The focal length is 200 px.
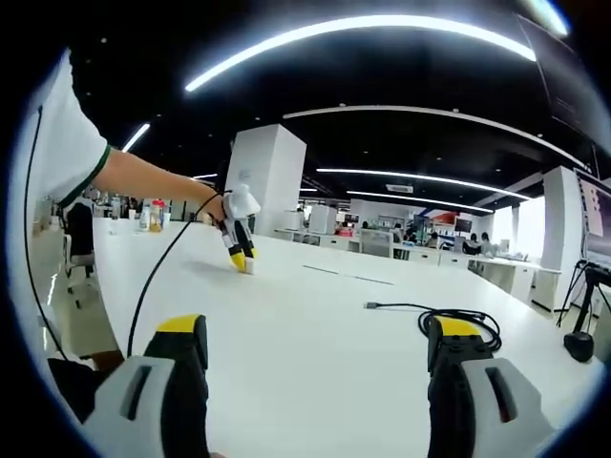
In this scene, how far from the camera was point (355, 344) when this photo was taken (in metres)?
0.227

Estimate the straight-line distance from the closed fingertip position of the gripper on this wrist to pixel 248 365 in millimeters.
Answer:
114

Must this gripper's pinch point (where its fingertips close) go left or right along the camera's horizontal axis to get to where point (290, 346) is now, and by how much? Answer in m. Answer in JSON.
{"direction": "left", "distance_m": 0.043}

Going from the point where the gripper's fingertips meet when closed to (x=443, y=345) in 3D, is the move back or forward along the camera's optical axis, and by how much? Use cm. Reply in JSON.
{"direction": "back", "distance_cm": 5.9}

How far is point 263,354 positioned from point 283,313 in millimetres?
112

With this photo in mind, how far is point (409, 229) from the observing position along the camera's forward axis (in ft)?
17.867

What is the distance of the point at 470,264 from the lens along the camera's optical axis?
2.175 meters

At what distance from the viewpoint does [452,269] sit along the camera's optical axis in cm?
91.6

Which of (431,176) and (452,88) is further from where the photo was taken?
(431,176)

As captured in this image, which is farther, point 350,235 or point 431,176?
point 431,176

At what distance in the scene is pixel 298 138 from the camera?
377.1 centimetres

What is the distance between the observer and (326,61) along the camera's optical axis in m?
1.752

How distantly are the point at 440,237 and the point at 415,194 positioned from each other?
1.509m

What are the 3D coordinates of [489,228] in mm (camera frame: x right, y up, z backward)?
(5160, 117, -4421)

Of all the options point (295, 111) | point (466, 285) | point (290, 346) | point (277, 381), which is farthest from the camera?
point (295, 111)

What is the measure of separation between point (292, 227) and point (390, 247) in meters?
1.590

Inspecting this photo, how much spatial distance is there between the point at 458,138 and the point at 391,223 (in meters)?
3.111

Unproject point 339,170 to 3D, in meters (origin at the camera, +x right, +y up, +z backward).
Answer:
(0.584, 1.647, -5.155)

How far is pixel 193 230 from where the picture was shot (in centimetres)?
114.1

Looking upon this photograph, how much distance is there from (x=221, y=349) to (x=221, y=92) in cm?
346.5

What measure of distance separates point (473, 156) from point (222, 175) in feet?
17.006

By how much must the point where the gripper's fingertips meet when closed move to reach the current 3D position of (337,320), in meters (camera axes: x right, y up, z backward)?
(0.021, -0.084, -0.170)

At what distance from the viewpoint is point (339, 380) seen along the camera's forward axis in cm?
15.7

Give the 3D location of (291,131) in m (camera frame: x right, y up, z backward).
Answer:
(-0.515, 2.031, -3.662)

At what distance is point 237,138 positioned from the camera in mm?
3486

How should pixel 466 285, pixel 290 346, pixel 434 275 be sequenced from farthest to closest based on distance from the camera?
pixel 434 275
pixel 466 285
pixel 290 346

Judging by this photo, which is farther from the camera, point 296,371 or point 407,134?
point 407,134
